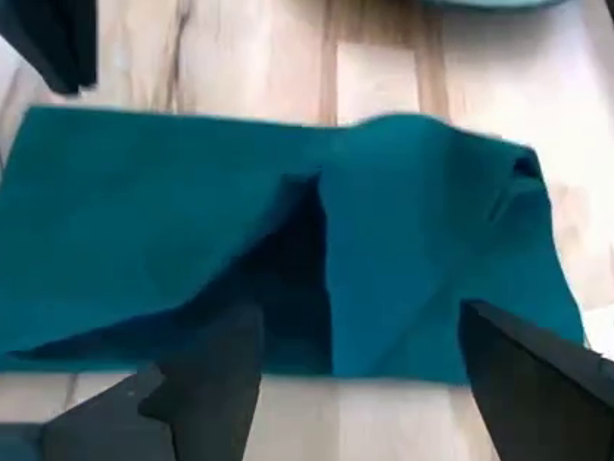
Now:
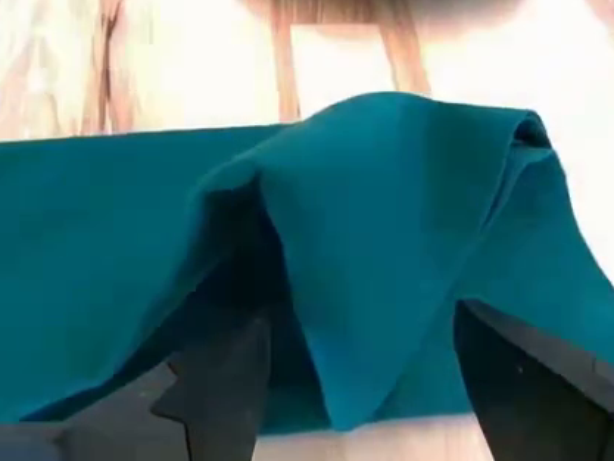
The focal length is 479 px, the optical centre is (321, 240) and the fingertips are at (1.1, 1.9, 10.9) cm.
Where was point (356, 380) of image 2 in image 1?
[358, 342]
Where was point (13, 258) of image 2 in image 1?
[92, 206]
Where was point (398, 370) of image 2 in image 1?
[392, 339]
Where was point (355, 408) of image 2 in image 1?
[356, 363]
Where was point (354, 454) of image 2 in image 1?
[347, 402]
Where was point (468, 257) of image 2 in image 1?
[459, 258]
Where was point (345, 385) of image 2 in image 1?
[351, 344]
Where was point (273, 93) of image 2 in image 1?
[315, 97]
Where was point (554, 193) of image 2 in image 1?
[538, 219]
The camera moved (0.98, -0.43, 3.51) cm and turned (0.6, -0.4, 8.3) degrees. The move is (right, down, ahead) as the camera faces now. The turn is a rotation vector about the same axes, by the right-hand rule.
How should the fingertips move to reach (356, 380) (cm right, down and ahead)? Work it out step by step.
Match in image 1: (358, 342)
Lens distortion: small
With the camera's turn undone = (358, 342) rotated by (-0.6, 0.4, -8.3) degrees = (376, 341)
Disparity in y = 341 - 380 = -39 px
Pixels from centre = 341 - 240 = 101 px
Depth = (focal length * move down - pixels from centre * move ahead) / disparity = (479 * (-0.43) - 101 * 3.51) / (-39) = (-205.97 - 354.51) / (-39) = -560.48 / (-39) = 14.4 cm
Right of the camera = (x - centre x) * depth / focal length = (356 - 321) * 14.4 / 479 = 1.1 cm
Down from the camera = (y - centre y) * depth / focal length = (380 - 240) * 14.4 / 479 = 4.2 cm
From the fingertips = (right, down, depth) - fingertips = (1.1, 4.2, 14.4) - (1.1, 1.9, 10.9) = (0.0, 2.3, 3.5) cm
Would the fingertips close on that exact spot? no
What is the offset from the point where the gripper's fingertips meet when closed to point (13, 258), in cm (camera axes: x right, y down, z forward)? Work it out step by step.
Match in image 1: (92, 206)
Lens distortion: small
With the camera's turn undone = (92, 206) rotated by (-0.6, 0.4, -8.3) degrees = (94, 244)
Disparity in x = 94 - 13 = 81 px
Pixels from centre = 94 - 321 = -227 px
Depth = (focal length * move right - pixels from centre * move ahead) / disparity = (479 * 0.98 - (-227) * 3.51) / 81 = (469.42 - (-796.77)) / 81 = 1266.19 / 81 = 15.6 cm
Right of the camera = (x - centre x) * depth / focal length = (13 - 321) * 15.6 / 479 = -10.0 cm
Down from the camera = (y - centre y) * depth / focal length = (258 - 240) * 15.6 / 479 = 0.6 cm
From the fingertips = (right, down, depth) - fingertips = (-10.0, 0.6, 15.6) - (1.1, 1.9, 10.9) = (-11.1, -1.3, 4.7) cm
Would the fingertips close on that exact spot? no
